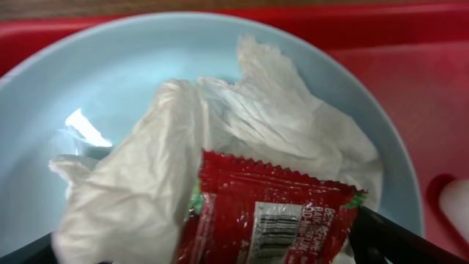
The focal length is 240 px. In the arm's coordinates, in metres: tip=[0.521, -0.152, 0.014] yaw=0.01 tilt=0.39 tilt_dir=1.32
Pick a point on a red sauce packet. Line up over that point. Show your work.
Red sauce packet: pixel (271, 215)
Spot straight below the gripper: (233, 216)
Offset right in the picture ≈ 0.008 m
Offset up in the picture ≈ 0.012 m
Picture right, in the arm's axes = (cos(yaw), sin(yaw)) = (cos(0.01), sin(0.01)) = (1.000, 0.010)
Picture up, in the arm's axes = (-sin(yaw), cos(yaw)) = (-0.010, 1.000)
Move = offset right × picture right + offset up × picture up = 0.008 × (1.000, 0.010) + 0.012 × (-0.010, 1.000) = (0.008, 0.012) m
New position = tip + move = (0.521, -0.152) + (0.008, 0.012) = (0.529, -0.140) m
Distance to move = √(0.008² + 0.012²) = 0.014 m
Lined up already (within 0.02 m)? 0.014 < 0.02, so yes
